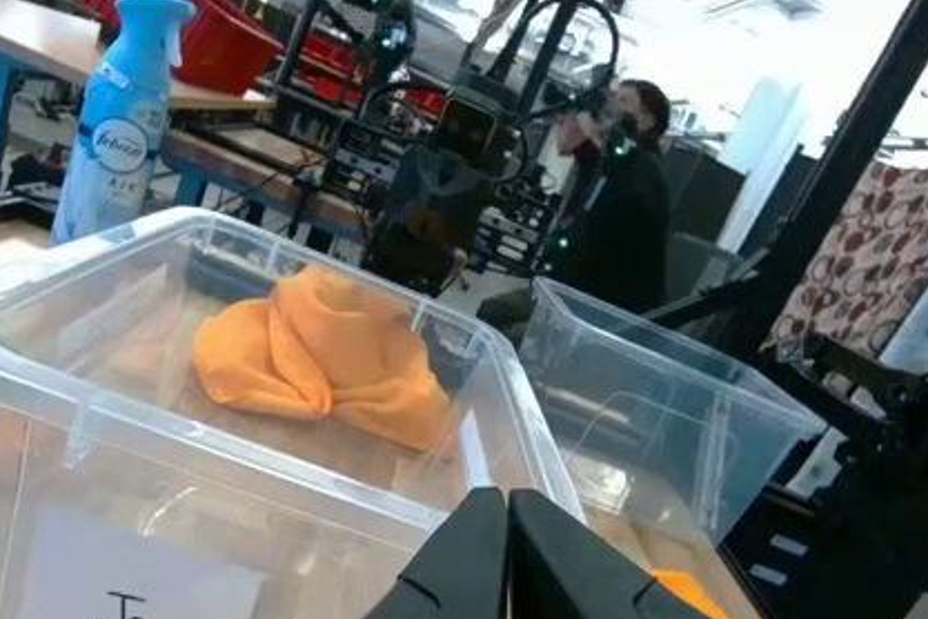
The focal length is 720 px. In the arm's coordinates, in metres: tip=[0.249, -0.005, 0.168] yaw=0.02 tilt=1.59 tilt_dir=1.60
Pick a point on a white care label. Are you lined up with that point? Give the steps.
White care label: pixel (136, 602)
Where the gripper would land if lowered vertically: below the image
Error right in the image ≈ -0.066 m
Error up in the image ≈ 0.080 m
Image right, in the arm's axes = (cos(yaw), sin(yaw)) = (cos(0.02), sin(0.02)) = (1.000, 0.020)
Image up, in the arm's axes = (-sin(yaw), cos(yaw)) = (-0.020, 1.000)
Move = error right · image right + error up · image up = -0.066 · (1.000, 0.020) + 0.080 · (-0.020, 1.000) = (-0.068, 0.079) m
New position = tip + move = (0.249, -0.005) + (-0.068, 0.079) = (0.181, 0.074) m
Distance to move = √((-0.068)² + 0.079²) = 0.104 m
Lined up (within 0.02 m)? 0.104 ≥ 0.02, so no
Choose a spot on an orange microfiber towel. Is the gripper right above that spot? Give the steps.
Orange microfiber towel: pixel (310, 352)
Where the gripper would land if lowered vertically: below the image
Error right in the image ≈ -0.060 m
Error up in the image ≈ 0.274 m
Image right, in the arm's axes = (cos(yaw), sin(yaw)) = (cos(0.02), sin(0.02)) = (1.000, 0.020)
Image up, in the arm's axes = (-sin(yaw), cos(yaw)) = (-0.020, 1.000)
Move = error right · image right + error up · image up = -0.060 · (1.000, 0.020) + 0.274 · (-0.020, 1.000) = (-0.065, 0.273) m
New position = tip + move = (0.249, -0.005) + (-0.065, 0.273) = (0.184, 0.268) m
Distance to move = √((-0.065)² + 0.273²) = 0.281 m
Lined up (within 0.02 m)? 0.281 ≥ 0.02, so no
